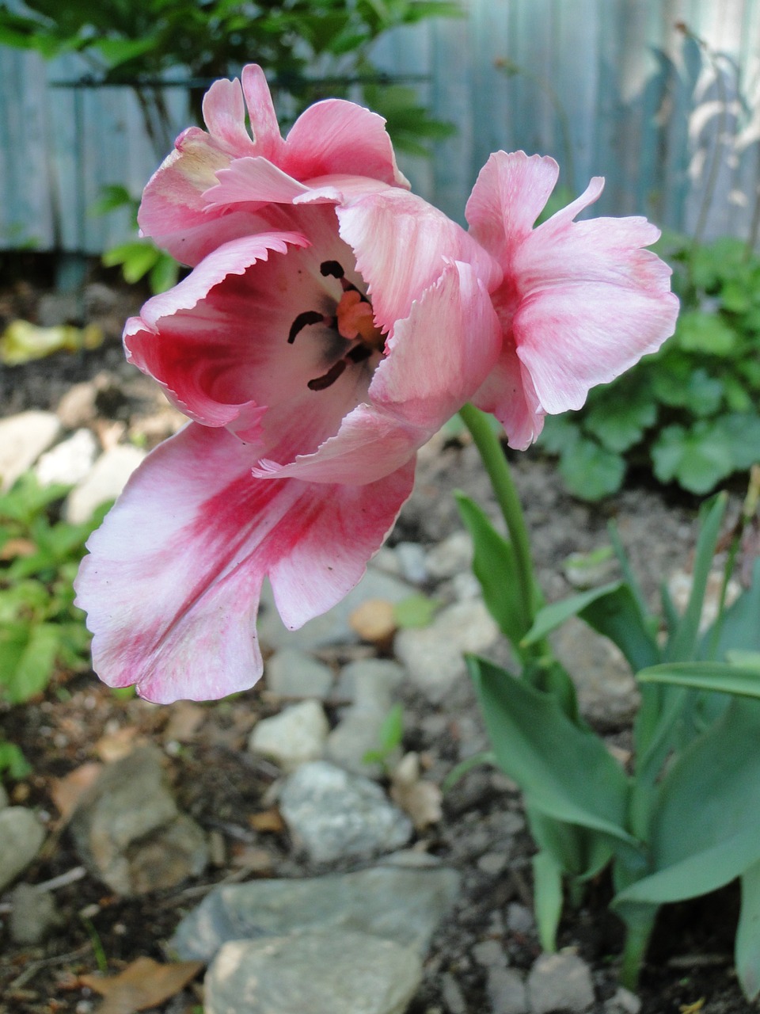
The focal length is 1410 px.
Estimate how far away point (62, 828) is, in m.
0.486
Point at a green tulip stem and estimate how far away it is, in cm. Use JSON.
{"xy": [506, 502], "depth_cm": 32.0}
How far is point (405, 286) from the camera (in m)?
0.258
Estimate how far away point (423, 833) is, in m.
0.485
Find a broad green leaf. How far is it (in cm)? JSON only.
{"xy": [550, 753], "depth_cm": 36.2}
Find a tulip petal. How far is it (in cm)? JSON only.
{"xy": [219, 564], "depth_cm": 27.7}
